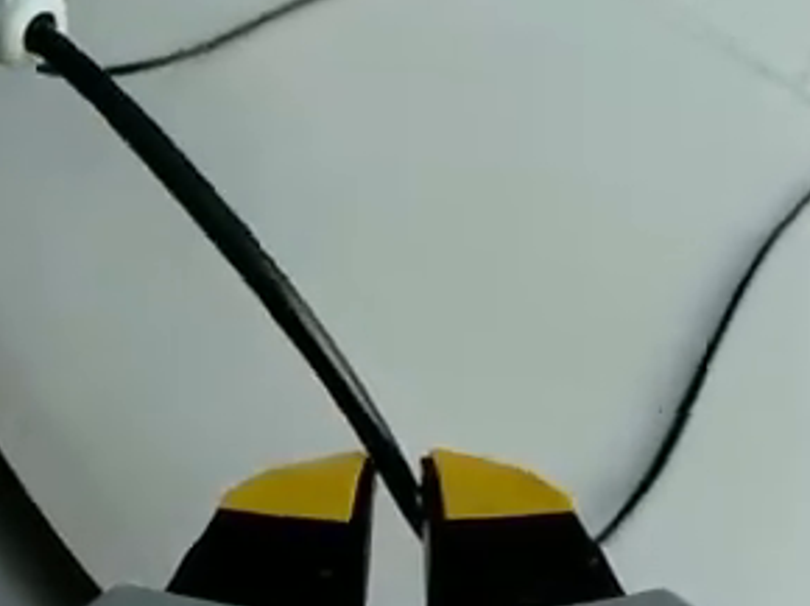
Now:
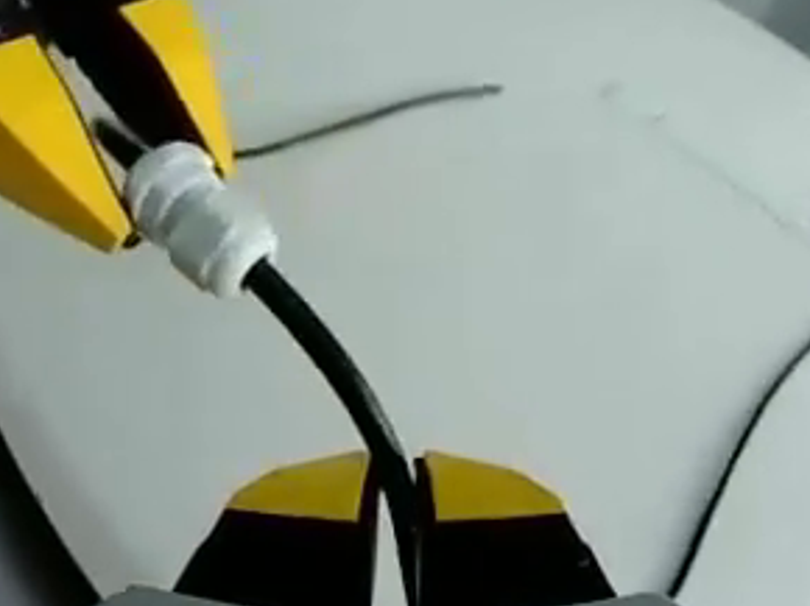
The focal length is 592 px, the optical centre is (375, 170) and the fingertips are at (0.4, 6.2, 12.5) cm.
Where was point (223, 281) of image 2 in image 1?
[6, 40]
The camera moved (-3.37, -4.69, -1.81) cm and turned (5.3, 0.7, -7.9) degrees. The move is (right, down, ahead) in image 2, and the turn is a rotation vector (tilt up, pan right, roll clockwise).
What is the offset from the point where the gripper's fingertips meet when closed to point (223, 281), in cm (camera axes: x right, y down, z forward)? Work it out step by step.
In image 1: (6, 40)
Lens distortion: too large to triangulate
Estimated depth ≈ 11.2 cm
Right of the camera ≈ -3.0 cm
Down from the camera ≈ 2.2 cm
From the fingertips = (right, down, depth) − fingertips = (-3.0, 2.2, 11.2) − (0.4, 6.2, 12.5) = (-3.4, -4.0, -1.3) cm
Between the fingers? no
